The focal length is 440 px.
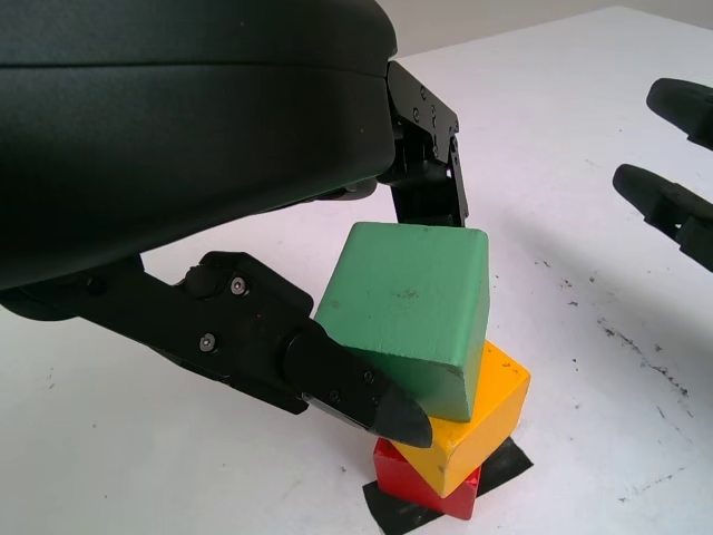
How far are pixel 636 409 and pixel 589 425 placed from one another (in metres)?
0.030

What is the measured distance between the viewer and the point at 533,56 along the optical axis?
23.99 inches

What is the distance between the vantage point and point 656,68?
55.5cm

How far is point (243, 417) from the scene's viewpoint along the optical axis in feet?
0.846

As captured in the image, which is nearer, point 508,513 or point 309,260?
point 508,513

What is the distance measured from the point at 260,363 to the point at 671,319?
0.301m

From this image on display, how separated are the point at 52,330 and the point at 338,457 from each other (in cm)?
23.3

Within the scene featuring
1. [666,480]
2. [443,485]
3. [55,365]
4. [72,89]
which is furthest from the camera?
[55,365]

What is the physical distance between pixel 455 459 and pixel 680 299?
0.783 feet

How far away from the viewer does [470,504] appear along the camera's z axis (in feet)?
0.642

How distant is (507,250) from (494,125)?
0.202m

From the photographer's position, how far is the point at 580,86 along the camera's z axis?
533mm

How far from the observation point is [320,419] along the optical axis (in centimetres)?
25.2

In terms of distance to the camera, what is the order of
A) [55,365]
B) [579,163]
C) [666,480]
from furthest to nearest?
[579,163], [55,365], [666,480]

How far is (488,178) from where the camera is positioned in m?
0.407

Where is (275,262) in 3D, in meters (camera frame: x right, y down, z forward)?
(-0.062, -0.001, 0.340)

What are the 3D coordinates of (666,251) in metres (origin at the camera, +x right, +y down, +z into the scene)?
(0.235, -0.009, 0.328)

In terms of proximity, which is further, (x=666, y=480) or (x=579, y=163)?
(x=579, y=163)

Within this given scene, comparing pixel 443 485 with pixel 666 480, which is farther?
pixel 666 480

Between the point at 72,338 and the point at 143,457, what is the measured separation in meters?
0.118

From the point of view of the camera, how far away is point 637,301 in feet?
0.974

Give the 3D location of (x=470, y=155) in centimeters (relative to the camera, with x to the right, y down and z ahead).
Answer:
(11.6, -10.9, 44.0)

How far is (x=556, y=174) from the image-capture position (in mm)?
406
